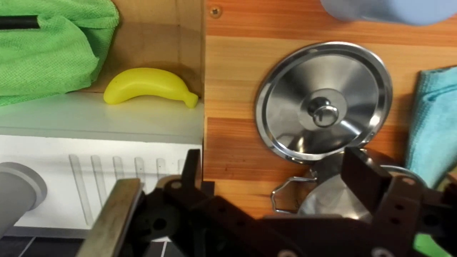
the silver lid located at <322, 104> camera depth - 19.2 cm
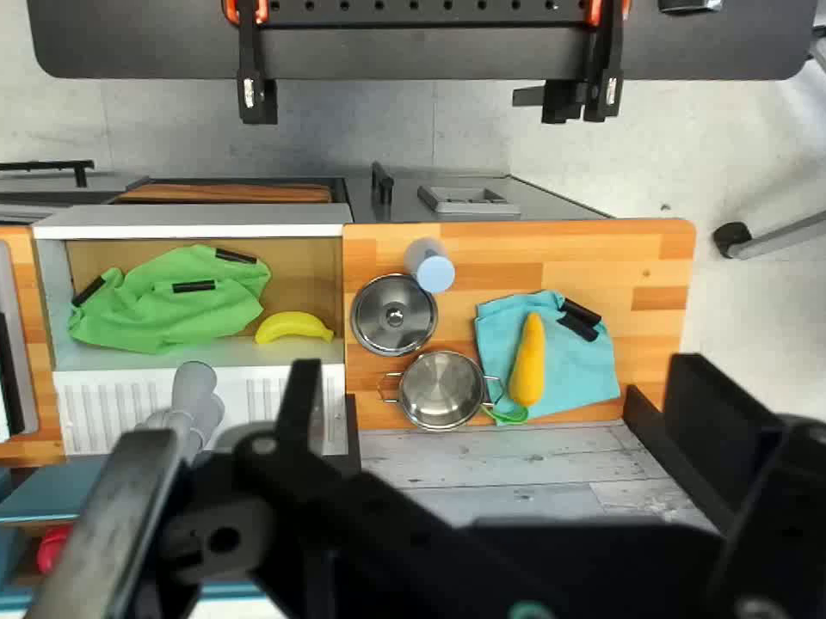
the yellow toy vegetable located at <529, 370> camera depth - 68.5 cm
